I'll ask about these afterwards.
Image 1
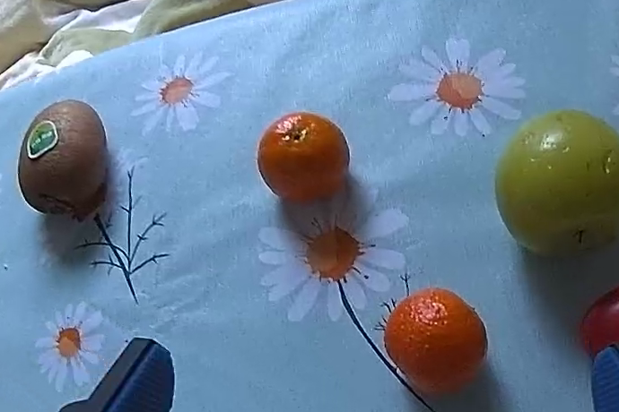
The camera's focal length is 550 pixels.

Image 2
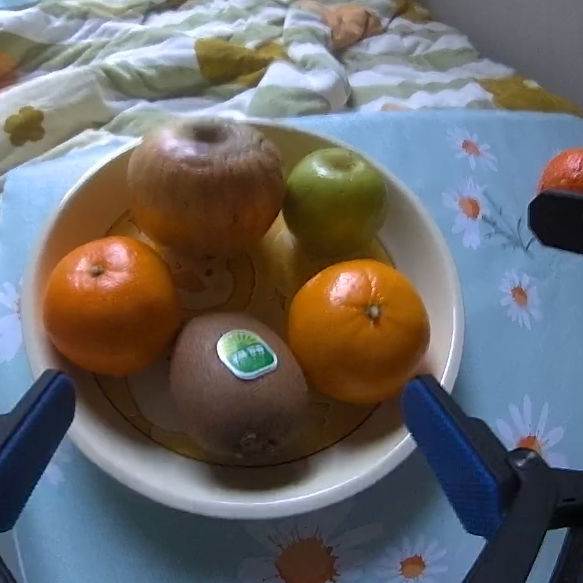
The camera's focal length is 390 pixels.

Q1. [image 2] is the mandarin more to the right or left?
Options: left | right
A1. left

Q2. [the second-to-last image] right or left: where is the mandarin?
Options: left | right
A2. right

